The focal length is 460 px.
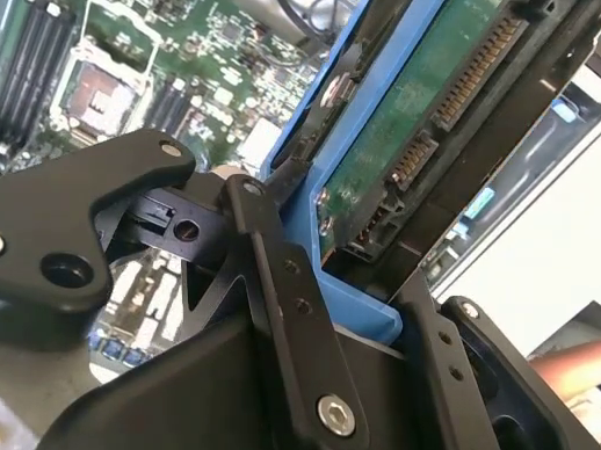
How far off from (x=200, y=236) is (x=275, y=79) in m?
0.355

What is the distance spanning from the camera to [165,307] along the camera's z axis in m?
0.496

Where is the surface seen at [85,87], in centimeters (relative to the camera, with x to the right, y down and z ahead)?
(-20.6, -13.2, 43.7)

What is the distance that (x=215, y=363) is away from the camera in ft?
0.243

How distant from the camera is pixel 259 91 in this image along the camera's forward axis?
440 mm

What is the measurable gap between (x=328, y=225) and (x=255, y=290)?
0.042 m

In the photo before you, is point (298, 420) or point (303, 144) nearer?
point (298, 420)

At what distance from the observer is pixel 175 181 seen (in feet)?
0.351

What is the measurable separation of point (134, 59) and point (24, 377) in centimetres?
41.8

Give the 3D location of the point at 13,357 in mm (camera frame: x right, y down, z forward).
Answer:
(-40, 18, 64)

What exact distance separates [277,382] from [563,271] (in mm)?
625

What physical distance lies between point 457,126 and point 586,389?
3.344 ft

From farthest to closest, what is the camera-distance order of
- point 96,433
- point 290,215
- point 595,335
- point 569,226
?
1. point 595,335
2. point 569,226
3. point 290,215
4. point 96,433

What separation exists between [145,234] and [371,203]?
54mm

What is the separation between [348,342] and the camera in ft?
0.316

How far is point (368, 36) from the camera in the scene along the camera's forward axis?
15.3 centimetres

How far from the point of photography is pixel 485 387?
4.25 inches

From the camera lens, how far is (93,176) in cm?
8.8

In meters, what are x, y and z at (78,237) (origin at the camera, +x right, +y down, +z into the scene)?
(-0.036, 0.002, 0.074)

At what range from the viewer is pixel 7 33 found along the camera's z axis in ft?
1.353

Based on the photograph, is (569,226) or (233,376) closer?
(233,376)

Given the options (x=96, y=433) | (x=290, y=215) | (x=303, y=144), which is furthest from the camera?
(x=303, y=144)

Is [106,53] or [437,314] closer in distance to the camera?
[437,314]
